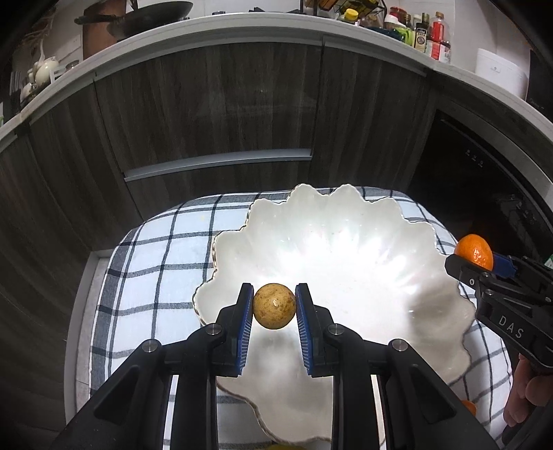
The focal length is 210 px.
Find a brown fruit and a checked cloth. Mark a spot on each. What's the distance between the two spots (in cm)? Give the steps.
Brown fruit: at (273, 300), depth ≈ 11.0 cm
Checked cloth: at (156, 269), depth ≈ 24.5 cm
Offset across the image ≈ 15.3 cm
Depth offset = 24.5 − 11.0 = 13.5 cm
Total distance = √(offset across the image² + depth offset²) = √(15.3² + 13.5²) = 20.4 cm
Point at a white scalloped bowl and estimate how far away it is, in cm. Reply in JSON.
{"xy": [373, 266], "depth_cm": 25.4}
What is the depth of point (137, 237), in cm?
27.9
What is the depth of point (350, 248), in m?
0.269
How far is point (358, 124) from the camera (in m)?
0.525
